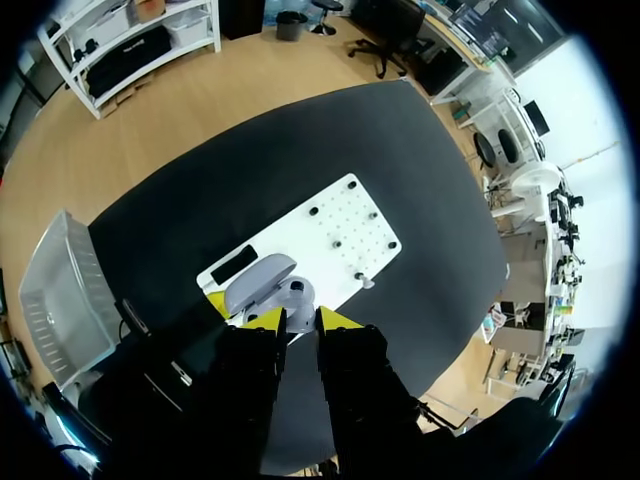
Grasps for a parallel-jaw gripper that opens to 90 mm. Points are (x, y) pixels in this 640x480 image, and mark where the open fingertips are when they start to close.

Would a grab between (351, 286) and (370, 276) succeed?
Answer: Yes

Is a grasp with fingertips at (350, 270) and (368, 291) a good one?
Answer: Yes

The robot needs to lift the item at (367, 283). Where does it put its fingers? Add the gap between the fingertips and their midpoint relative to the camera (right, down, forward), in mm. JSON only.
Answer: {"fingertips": [[351, 287], [368, 273]], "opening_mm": 36, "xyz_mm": [79, 72, 311]}

